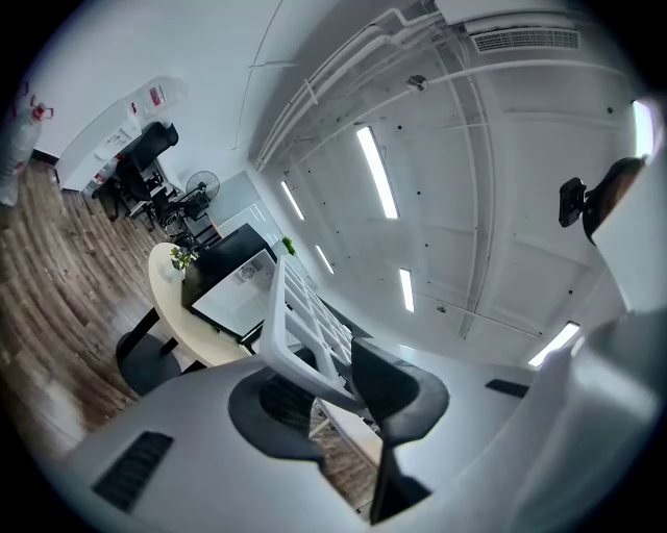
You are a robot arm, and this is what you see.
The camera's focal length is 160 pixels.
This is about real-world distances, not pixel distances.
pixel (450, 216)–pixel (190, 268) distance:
3.15m.
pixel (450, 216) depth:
2.13m.
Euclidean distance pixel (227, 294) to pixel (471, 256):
3.34m.
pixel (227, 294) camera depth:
0.85m.
